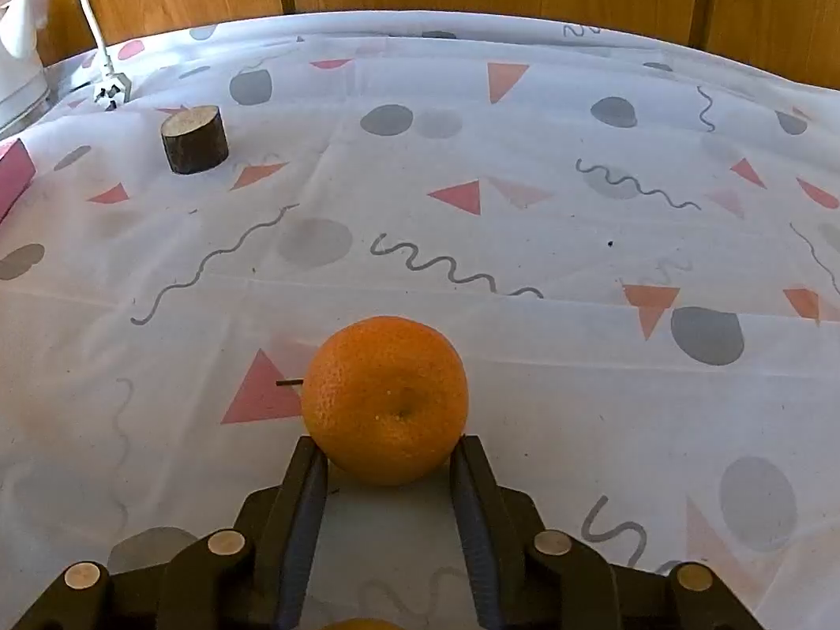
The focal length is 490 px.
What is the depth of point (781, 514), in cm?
9.9
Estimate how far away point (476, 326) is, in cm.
15.8
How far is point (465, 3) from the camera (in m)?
0.364
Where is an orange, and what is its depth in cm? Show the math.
Location: (387, 384)
Edges: (314, 357), (458, 439)
Size in pixels = √((458 − 314)² + (439 − 357)²) = 166 px
Physical size ≈ 3.9 cm
Distance from the camera = focal length × physical size ÷ size in pixels = 490 × 3.9 ÷ 166 = 11.5 cm
